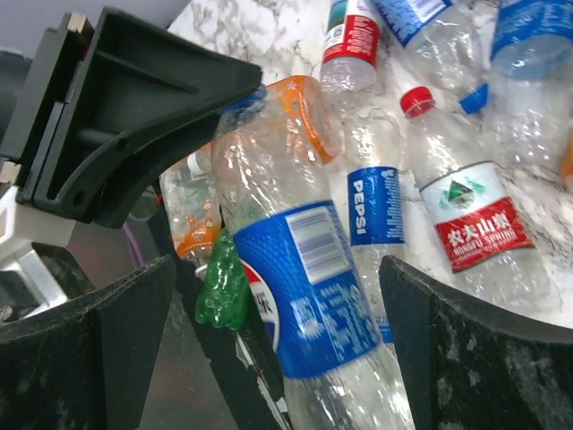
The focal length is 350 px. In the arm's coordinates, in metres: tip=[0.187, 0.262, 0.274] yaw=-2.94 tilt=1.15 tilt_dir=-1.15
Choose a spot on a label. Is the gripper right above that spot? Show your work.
Label: pixel (307, 290)
Going straight down, the gripper lands at: (291, 266)
Gap right in the image ~ 0.007 m
Gap up in the image ~ -0.012 m
Image right, in the arm's axes = (cos(yaw), sin(yaw)) = (cos(-2.94), sin(-2.94)) = (-0.980, -0.200)
Image up, in the arm's axes = (-sin(yaw), cos(yaw)) = (0.200, -0.980)
Move = gap right * image right + gap up * image up = 0.007 * (-0.980, -0.200) + (-0.012) * (0.200, -0.980) = (-0.009, 0.010) m
Goal = tip + move = (0.187, 0.262) + (-0.009, 0.010) = (0.178, 0.272) m
Length of the move = sqrt((-0.009)**2 + 0.010**2) = 0.013 m
Lined up (within 0.02 m)? 0.013 < 0.02, so yes
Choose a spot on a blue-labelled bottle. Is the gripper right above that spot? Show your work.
Blue-labelled bottle: pixel (372, 148)
Going straight down, the gripper lands at: (291, 266)
Gap right in the image ~ 0.002 m
Gap up in the image ~ 0.132 m
Image right, in the arm's axes = (cos(yaw), sin(yaw)) = (cos(-2.94), sin(-2.94)) = (-0.980, -0.200)
Image up, in the arm's axes = (-sin(yaw), cos(yaw)) = (0.200, -0.980)
Move = gap right * image right + gap up * image up = 0.002 * (-0.980, -0.200) + 0.132 * (0.200, -0.980) = (0.024, -0.130) m
Goal = tip + move = (0.187, 0.262) + (0.024, -0.130) = (0.211, 0.132) m
Length of the move = sqrt(0.024**2 + (-0.130)**2) = 0.132 m
Lined up (within 0.02 m)? 0.132 >= 0.02, so no
